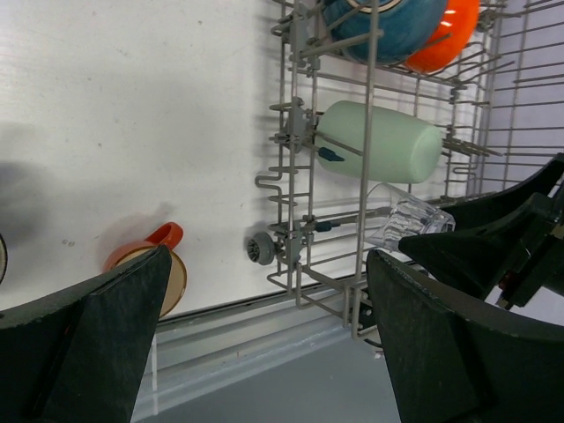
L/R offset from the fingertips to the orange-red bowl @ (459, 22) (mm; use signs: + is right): 189
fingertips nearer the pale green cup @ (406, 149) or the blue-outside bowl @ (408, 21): pale green cup
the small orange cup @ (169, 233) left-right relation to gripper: left
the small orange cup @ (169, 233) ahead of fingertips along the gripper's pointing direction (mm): 84
